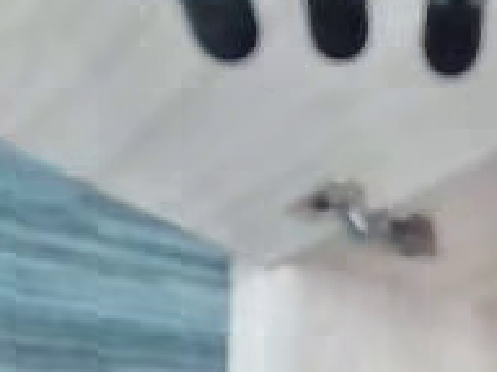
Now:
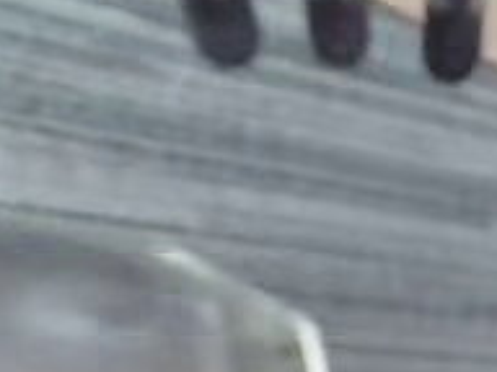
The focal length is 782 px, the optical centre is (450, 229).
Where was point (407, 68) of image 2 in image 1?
[19, 198]
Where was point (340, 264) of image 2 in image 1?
out of view
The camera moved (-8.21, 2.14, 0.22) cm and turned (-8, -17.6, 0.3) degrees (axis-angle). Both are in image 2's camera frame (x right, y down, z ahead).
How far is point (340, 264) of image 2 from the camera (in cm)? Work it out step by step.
Same point in image 1: out of view, so can't triangulate
Depth ~ 50.1 cm
